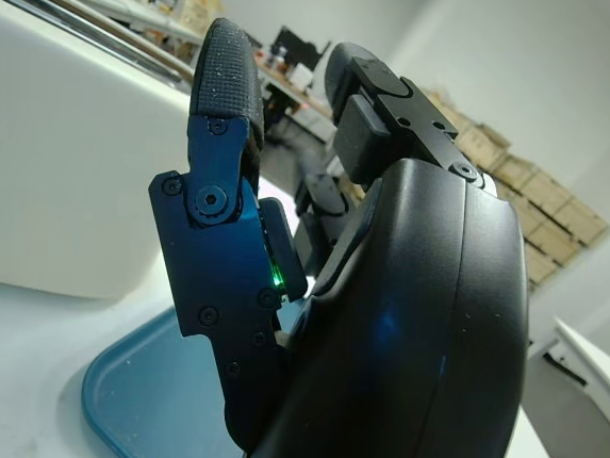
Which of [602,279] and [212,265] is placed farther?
[602,279]

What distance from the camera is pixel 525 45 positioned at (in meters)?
2.83

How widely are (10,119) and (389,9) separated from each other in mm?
3640

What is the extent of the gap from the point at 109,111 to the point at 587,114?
3793mm

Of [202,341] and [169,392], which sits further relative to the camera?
[202,341]

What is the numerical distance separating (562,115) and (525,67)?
537 mm

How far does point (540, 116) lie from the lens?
2900mm

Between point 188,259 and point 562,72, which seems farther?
point 562,72

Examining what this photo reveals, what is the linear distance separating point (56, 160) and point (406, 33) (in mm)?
3575

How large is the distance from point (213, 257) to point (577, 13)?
3966 millimetres

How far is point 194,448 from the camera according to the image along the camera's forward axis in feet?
0.61

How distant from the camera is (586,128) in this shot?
9.255ft

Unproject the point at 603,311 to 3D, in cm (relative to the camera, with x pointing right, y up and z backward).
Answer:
(268.2, -74.2, -285.4)

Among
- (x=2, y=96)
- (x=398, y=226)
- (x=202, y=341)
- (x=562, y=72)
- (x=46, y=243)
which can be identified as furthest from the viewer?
(x=562, y=72)

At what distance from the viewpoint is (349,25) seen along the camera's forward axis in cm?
312.7

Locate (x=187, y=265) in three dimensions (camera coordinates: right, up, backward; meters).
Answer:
(-0.025, -0.008, -0.069)

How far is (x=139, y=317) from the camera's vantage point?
22.9 centimetres

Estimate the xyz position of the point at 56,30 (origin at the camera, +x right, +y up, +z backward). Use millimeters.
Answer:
(-107, 86, -136)

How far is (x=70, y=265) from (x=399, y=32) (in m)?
3.58

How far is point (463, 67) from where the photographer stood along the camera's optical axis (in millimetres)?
2984

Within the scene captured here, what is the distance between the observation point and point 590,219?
2.76 metres

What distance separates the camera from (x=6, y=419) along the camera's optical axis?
0.15m

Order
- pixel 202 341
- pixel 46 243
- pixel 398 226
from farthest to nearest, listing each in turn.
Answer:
1. pixel 202 341
2. pixel 46 243
3. pixel 398 226
